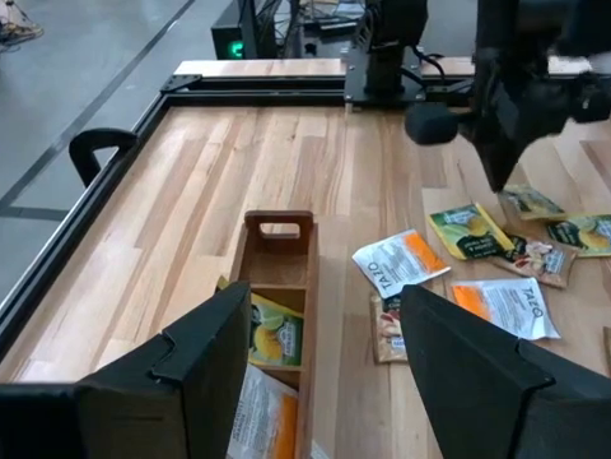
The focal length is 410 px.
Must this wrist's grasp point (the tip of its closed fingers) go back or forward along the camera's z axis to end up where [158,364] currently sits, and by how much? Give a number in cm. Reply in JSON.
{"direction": "back", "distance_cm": 4.7}

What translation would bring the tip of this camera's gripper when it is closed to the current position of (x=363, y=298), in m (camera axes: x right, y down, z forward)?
(0.049, 0.049, 0.300)

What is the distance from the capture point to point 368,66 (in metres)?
0.636

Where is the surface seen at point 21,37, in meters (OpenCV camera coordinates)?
(-2.445, -1.646, 3.461)

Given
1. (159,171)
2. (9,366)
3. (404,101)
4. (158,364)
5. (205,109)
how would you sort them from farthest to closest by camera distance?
(205,109) → (404,101) → (159,171) → (9,366) → (158,364)

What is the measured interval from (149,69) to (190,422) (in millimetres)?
3172

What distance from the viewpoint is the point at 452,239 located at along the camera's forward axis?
0.455 m

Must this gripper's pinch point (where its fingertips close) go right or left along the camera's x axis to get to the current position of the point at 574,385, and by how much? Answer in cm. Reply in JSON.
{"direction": "right", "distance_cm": 3.1}

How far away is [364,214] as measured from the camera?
496mm

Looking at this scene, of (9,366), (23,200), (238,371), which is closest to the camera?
(238,371)

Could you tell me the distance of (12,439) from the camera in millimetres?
34

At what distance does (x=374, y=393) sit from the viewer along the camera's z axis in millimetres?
342

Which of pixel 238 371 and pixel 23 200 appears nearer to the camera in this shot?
pixel 238 371

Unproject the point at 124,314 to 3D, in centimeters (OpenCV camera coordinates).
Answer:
(-18.4, 8.6, 41.1)

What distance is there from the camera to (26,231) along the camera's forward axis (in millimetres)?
1731

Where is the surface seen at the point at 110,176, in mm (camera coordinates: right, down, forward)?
(-267, -72, 556)

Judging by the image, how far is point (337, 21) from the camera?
2.590 m

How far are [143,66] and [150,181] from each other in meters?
2.706

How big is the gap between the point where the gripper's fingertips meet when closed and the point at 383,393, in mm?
266

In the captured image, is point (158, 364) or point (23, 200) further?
point (23, 200)

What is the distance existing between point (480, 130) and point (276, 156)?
10.96 inches

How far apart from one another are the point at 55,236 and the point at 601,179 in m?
0.667

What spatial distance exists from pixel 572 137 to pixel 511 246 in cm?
25.5

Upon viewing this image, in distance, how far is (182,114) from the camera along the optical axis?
27.34 inches

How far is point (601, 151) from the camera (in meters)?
0.554

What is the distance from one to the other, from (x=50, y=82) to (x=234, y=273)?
3.136m

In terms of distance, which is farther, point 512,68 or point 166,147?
point 166,147
